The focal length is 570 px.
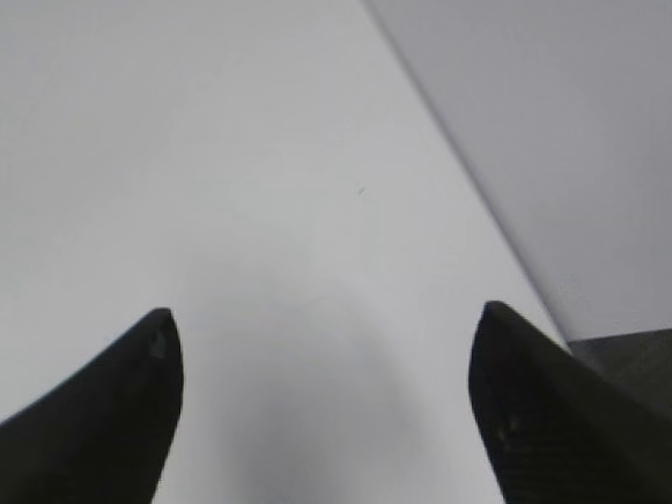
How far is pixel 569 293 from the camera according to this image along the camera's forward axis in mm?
380

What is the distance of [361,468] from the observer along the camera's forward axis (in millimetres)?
332

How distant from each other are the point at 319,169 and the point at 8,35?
191 mm

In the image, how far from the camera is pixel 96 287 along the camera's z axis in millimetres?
294

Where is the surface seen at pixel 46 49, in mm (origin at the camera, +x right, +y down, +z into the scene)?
(-162, -114, 318)

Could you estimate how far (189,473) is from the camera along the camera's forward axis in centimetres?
29.2

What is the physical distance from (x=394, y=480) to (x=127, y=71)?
0.288 metres

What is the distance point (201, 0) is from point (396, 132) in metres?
0.160

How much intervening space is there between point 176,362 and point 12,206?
220 millimetres

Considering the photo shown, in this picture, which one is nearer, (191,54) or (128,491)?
(128,491)

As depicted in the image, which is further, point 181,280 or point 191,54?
point 191,54

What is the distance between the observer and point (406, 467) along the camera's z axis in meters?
0.344

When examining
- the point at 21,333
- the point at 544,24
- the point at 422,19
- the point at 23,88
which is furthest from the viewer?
the point at 422,19

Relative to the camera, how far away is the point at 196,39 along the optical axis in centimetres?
36.2

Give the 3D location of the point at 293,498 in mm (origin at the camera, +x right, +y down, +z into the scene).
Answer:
(-23, 133, 311)

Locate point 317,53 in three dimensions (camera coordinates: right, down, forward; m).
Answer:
(-0.013, -0.142, 0.403)

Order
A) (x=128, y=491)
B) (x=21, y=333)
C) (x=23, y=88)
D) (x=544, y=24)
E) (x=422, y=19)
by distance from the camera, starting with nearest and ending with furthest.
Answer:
(x=128, y=491), (x=21, y=333), (x=23, y=88), (x=544, y=24), (x=422, y=19)

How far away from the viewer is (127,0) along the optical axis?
1.148ft

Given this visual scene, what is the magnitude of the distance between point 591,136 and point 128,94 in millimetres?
274

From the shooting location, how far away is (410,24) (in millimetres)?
401

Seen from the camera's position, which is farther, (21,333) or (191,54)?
(191,54)

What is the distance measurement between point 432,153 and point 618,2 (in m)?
0.155

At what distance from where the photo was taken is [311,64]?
0.397m
